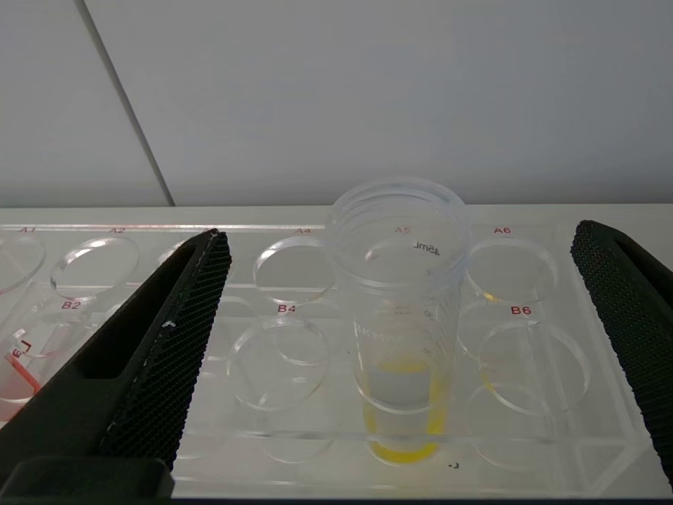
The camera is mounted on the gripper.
Input: How far off is point (x=618, y=418) from whoever took this picture? Answer in centimetres.
Output: 18.0 cm
Input: Guess how far point (x=213, y=454) is from the lens. Answer in centimetres.
Output: 18.2 cm
Input: From the camera's point of view, which is nearer: point (x=476, y=91) or point (x=298, y=346)?
Output: Point (x=298, y=346)
